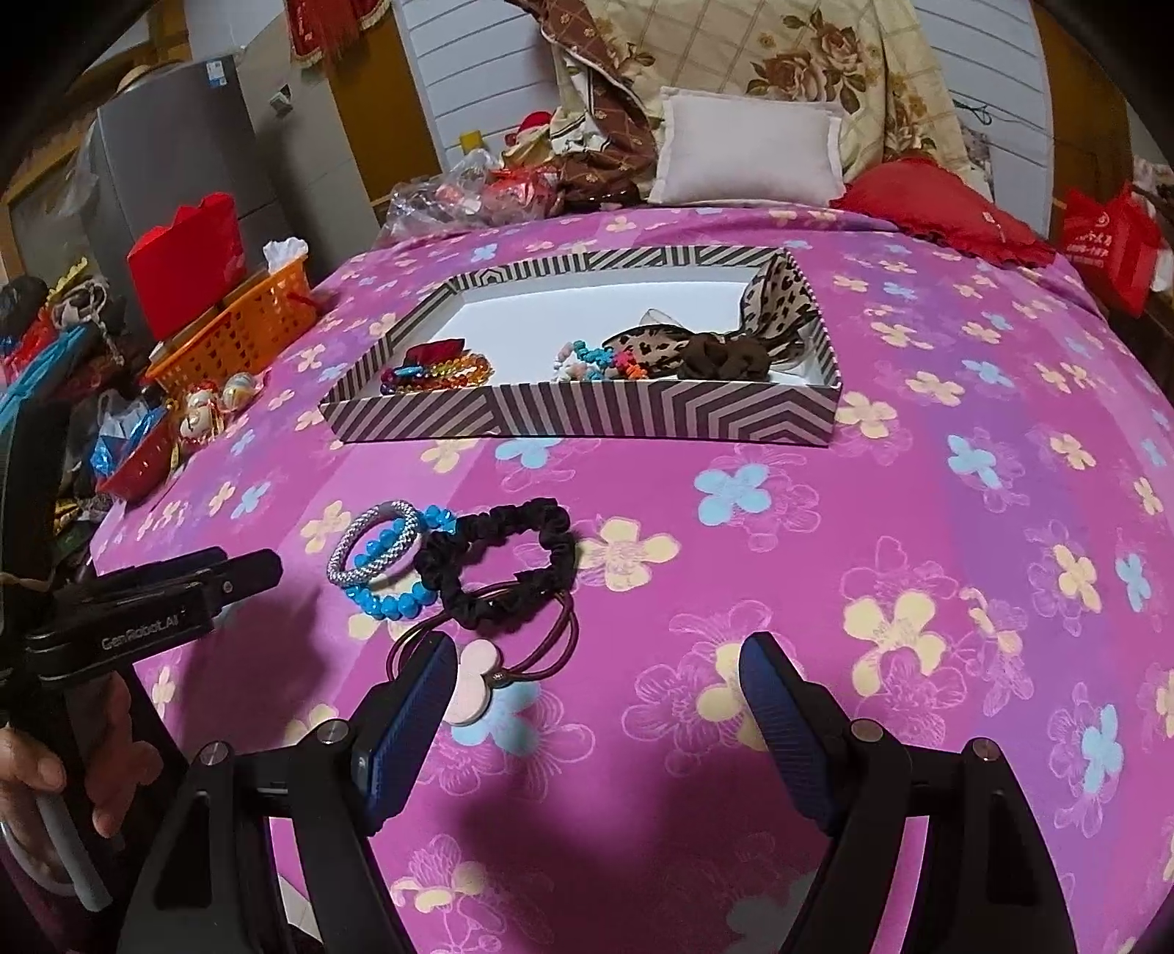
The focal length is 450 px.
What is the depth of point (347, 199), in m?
1.15
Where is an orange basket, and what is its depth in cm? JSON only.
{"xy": [275, 312], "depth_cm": 50.9}
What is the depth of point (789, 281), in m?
0.23
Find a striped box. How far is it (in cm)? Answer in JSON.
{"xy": [756, 412], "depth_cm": 20.0}
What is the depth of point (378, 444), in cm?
28.7
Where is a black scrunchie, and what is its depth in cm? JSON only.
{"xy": [442, 555], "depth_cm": 18.8}
